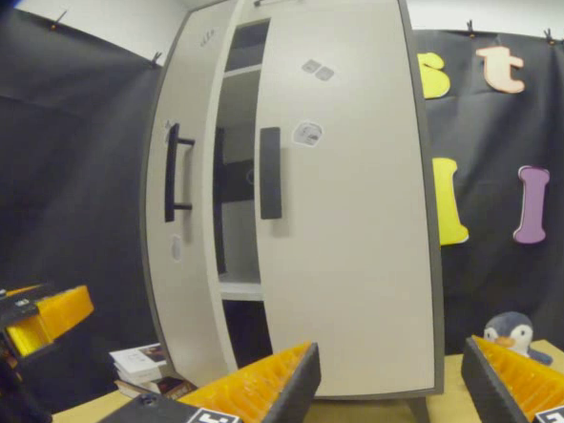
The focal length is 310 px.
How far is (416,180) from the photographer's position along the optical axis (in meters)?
0.411

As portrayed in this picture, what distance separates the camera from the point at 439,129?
0.882 m

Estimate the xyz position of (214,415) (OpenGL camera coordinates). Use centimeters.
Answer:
(-2.9, -7.2, -7.7)

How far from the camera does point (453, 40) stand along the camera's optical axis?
0.921 meters

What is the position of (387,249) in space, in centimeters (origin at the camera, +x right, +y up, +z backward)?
(15.0, -6.3, -41.5)

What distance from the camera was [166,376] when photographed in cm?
49.4

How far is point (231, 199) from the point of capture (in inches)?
32.36

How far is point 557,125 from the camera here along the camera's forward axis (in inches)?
28.32

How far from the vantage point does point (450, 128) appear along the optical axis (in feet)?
2.847

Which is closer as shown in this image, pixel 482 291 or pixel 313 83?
pixel 313 83

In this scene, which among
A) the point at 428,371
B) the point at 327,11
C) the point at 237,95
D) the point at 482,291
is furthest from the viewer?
the point at 482,291

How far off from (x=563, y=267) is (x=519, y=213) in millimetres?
299

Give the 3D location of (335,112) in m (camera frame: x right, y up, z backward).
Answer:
(0.075, 0.175, -0.449)

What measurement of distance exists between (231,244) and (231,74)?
18.93 inches

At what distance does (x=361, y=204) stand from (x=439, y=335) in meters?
0.263

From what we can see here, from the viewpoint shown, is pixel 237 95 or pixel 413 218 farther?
pixel 237 95

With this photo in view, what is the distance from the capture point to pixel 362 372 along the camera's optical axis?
16.22 inches

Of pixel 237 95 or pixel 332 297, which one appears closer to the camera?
pixel 332 297

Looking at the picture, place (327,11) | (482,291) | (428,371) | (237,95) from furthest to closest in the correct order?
(482,291) > (237,95) > (327,11) > (428,371)

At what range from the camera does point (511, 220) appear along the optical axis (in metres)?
0.786

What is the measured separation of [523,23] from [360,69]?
3.922ft

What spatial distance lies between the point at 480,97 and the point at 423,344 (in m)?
0.951

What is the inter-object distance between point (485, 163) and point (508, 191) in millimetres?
132
